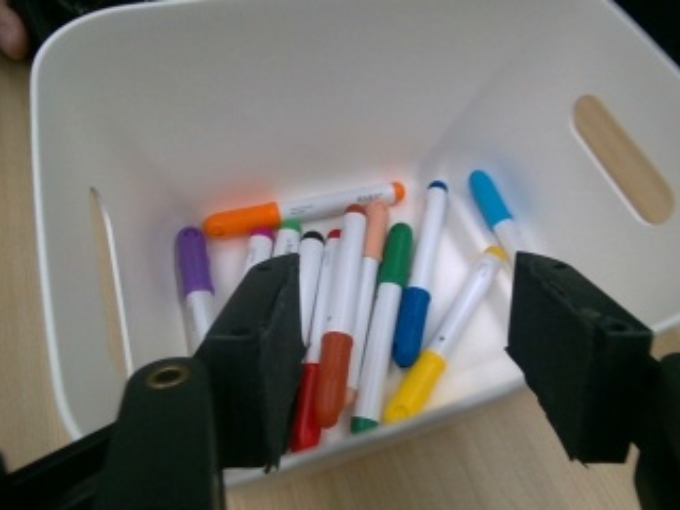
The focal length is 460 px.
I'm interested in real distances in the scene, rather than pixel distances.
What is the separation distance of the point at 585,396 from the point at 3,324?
0.30 meters

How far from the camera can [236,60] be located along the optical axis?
200mm

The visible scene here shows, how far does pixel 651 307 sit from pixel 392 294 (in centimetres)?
13.9

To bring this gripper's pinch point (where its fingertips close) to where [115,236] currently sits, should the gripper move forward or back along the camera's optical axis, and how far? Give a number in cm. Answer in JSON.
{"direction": "forward", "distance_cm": 9.5}

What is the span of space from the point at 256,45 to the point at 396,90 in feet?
0.28

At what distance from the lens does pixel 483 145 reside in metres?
0.31

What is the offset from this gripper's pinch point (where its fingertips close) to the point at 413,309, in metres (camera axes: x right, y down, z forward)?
(0.028, 0.025, 0.159)

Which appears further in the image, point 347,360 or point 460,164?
point 460,164

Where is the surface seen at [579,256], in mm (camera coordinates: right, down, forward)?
(147, 1, 275)

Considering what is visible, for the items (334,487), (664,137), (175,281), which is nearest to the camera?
(664,137)

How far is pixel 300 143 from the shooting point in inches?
10.06

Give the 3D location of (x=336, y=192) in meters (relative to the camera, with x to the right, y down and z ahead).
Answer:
(-0.001, -0.041, 0.302)

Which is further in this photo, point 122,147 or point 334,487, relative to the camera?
point 334,487

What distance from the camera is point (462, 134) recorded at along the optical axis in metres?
0.30

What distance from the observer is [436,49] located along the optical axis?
0.24m

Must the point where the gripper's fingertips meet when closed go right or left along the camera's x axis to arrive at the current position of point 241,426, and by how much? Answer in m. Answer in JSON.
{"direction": "left", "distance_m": 0.032}

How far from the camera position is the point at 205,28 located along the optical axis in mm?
186

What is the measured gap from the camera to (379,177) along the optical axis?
313 millimetres

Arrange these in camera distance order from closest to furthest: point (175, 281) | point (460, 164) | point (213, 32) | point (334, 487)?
point (213, 32) < point (334, 487) < point (175, 281) < point (460, 164)

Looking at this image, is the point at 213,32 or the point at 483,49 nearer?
the point at 213,32

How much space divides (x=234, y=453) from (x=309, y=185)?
227 millimetres

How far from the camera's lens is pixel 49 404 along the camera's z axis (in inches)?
9.80

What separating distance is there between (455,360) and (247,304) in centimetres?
21.8

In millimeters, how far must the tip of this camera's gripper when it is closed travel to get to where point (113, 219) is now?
151

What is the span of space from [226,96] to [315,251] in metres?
0.11

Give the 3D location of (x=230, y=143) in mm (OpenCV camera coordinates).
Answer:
(-55, -56, 237)

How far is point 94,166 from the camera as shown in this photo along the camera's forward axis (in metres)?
0.19
